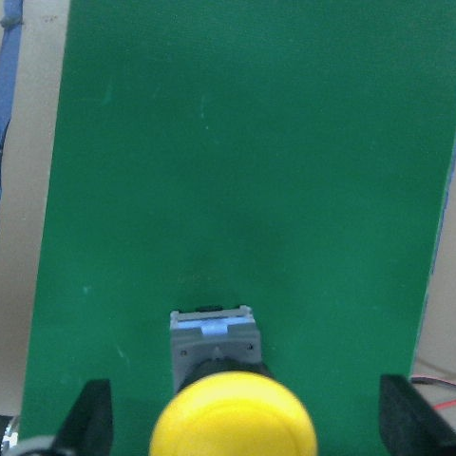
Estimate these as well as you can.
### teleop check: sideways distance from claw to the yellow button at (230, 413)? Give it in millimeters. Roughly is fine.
About 7 millimeters to the left, I think.

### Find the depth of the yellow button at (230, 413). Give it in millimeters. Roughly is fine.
The yellow button at (230, 413) sits about 96 millimeters away.

